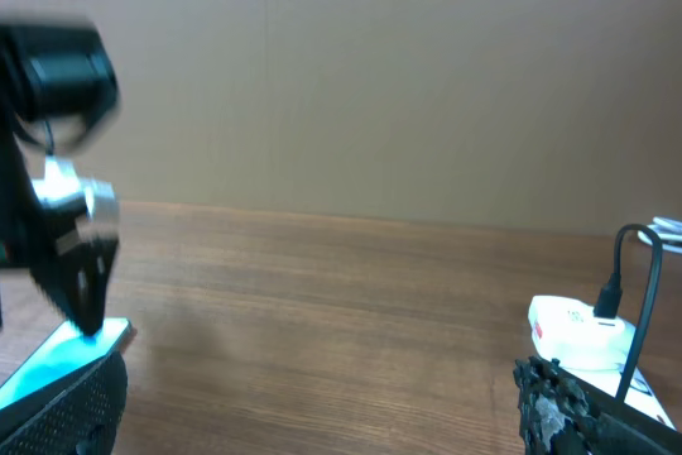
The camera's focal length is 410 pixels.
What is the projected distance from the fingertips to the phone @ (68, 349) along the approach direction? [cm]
approx. 20.9 centimetres

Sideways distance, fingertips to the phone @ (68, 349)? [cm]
22.8 centimetres left

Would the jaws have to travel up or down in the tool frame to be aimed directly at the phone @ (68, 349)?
down

